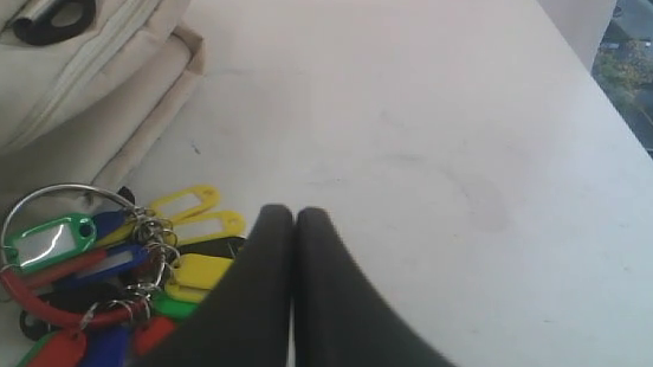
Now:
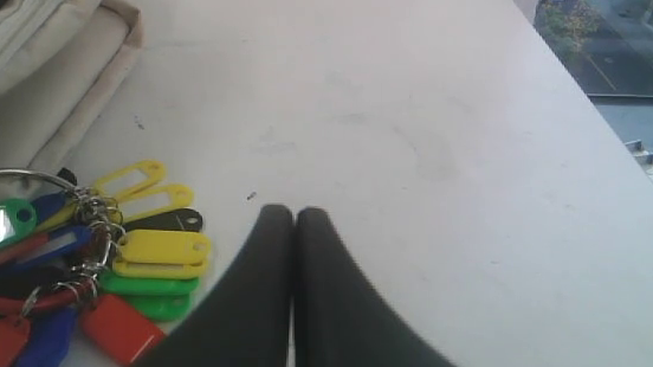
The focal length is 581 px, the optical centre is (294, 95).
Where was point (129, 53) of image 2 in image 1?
[190, 79]
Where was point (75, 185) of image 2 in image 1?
[133, 204]
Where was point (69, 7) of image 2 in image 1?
[144, 34]
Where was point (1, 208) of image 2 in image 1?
[64, 222]
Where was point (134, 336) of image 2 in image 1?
hidden
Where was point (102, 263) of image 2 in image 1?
[155, 284]
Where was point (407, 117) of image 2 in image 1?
[460, 162]
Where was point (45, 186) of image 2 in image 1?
[106, 203]
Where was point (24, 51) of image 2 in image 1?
[102, 74]
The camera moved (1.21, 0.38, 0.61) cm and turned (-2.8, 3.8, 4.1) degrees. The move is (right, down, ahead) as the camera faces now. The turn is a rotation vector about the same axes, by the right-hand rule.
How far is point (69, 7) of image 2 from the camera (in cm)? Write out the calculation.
In image 1: (144, 34)
Lens distortion: small
Without the rotation = (144, 34) rotated by (2.8, -3.8, -4.1) degrees = (96, 16)
Shift in x = 96 − 69 = 27 px
Pixels from centre = 96 − 294 = -198 px
Depth = (focal length × move right − pixels from centre × move ahead) ÷ shift = (581 × 1.21 − (-198) × 0.61) ÷ 27 = (703.01 − (-120.78)) ÷ 27 = 823.79 ÷ 27 = 30.5 cm
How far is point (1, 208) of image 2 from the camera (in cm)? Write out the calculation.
In image 1: (64, 222)
Lens distortion: small
Without the rotation = (64, 222) rotated by (2.8, -3.8, -4.1) degrees = (30, 213)
Shift in x = 30 − 1 = 29 px
Pixels from centre = 30 − 294 = -264 px
Depth = (focal length × move right − pixels from centre × move ahead) ÷ shift = (581 × 1.21 − (-264) × 0.61) ÷ 29 = (703.01 − (-161.04)) ÷ 29 = 864.05 ÷ 29 = 29.8 cm
